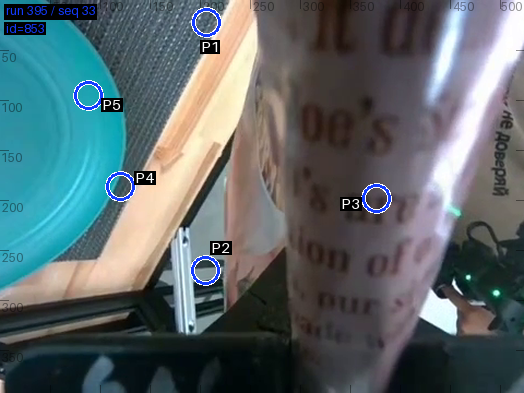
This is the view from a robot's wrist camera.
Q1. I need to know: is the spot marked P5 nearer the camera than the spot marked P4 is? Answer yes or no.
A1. Yes

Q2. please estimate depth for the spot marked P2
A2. Approx. 23 inches

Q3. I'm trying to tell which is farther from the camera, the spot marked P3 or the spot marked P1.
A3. The spot marked P1

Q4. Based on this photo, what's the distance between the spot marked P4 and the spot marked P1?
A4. Approx. 7 inches

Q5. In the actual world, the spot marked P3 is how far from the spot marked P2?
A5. Approx. 22 inches

